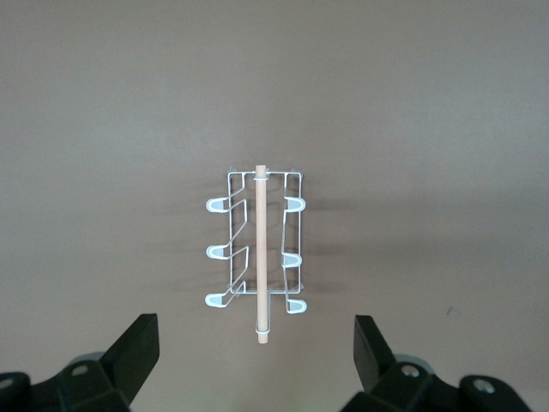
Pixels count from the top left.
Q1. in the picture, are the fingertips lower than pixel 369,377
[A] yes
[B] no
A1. [B] no

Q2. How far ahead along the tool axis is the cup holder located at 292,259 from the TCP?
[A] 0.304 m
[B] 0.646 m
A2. [A] 0.304 m

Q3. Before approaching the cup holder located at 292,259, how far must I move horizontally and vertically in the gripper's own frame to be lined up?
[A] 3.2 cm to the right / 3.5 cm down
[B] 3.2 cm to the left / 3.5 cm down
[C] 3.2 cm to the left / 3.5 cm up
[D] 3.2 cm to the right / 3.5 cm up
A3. [A] 3.2 cm to the right / 3.5 cm down

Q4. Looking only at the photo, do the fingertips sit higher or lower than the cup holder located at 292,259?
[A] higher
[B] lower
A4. [B] lower

